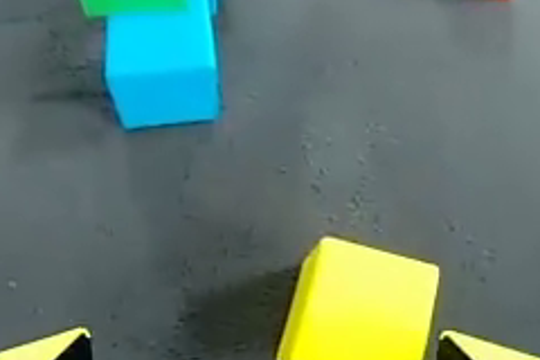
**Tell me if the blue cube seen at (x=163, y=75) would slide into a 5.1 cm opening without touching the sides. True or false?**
true

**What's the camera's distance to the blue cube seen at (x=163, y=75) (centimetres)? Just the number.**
12.5

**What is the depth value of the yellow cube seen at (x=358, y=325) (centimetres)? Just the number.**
10.1

